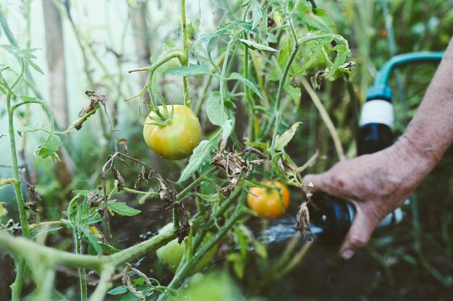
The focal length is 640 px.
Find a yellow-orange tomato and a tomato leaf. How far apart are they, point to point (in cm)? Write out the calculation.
Yellow-orange tomato: pixel (174, 134), depth ≈ 70.5 cm
Tomato leaf: pixel (218, 115), depth ≈ 68.4 cm
Offset across the image ≈ 5.3 cm
Depth offset = 70.5 - 68.4 = 2.1 cm
Straight-line distance = √(offset across the image² + depth offset²) = √(5.3² + 2.1²) = 5.7 cm
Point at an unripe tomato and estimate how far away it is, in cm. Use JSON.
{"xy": [179, 250], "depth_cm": 83.5}
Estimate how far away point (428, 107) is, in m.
0.953
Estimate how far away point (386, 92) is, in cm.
102.7
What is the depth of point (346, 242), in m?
0.998
